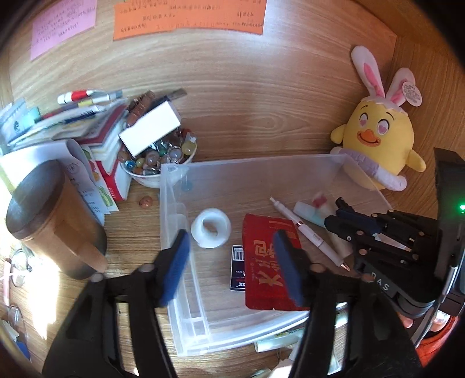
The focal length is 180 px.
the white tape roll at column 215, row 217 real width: 4.0 centimeters
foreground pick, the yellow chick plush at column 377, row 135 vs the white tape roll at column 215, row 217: the white tape roll
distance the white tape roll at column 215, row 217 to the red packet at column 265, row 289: 9.5 centimeters
